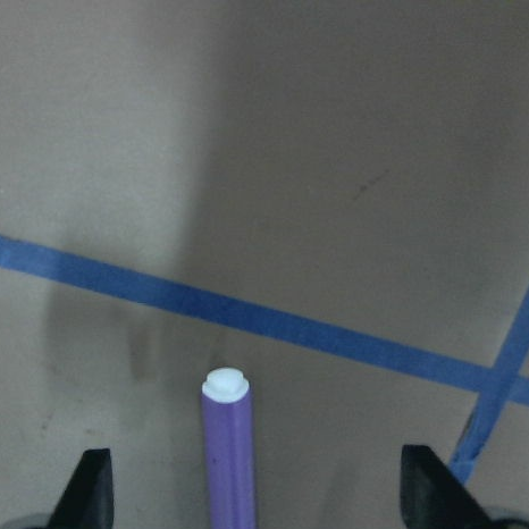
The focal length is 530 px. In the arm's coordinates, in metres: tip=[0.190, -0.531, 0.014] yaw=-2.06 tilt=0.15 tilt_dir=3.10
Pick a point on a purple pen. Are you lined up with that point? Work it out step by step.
Purple pen: pixel (226, 388)
Where the gripper would land: (248, 438)
Error right in the picture ~ -0.007 m
Error up in the picture ~ 0.018 m
Picture right, in the arm's axes = (cos(yaw), sin(yaw)) = (cos(-2.06), sin(-2.06)) = (-0.470, -0.883)
Picture up, in the arm's axes = (-sin(yaw), cos(yaw)) = (0.883, -0.470)
Move = error right * picture right + error up * picture up = -0.007 * (-0.470, -0.883) + 0.018 * (0.883, -0.470) = (0.019, -0.002) m
New position = tip + move = (0.190, -0.531) + (0.019, -0.002) = (0.209, -0.533) m
Length of the move = sqrt(0.019**2 + (-0.002)**2) = 0.019 m
Lined up (within 0.02 m)? 0.019 < 0.02, so yes
